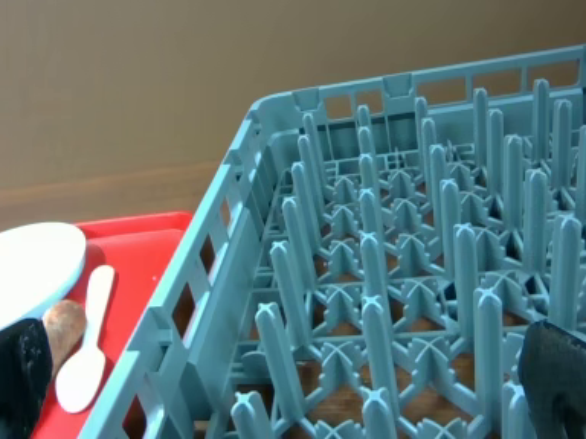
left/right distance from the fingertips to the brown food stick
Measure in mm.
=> The horizontal offset in the image from the tool tip to the brown food stick is 168 millimeters to the left.
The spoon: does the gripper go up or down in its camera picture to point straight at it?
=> Seen from the hand camera, aiming at the spoon calls for a shift down.
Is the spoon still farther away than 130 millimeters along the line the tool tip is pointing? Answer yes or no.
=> yes
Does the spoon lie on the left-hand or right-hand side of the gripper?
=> For alignment with the spoon, the direction of travel is left.
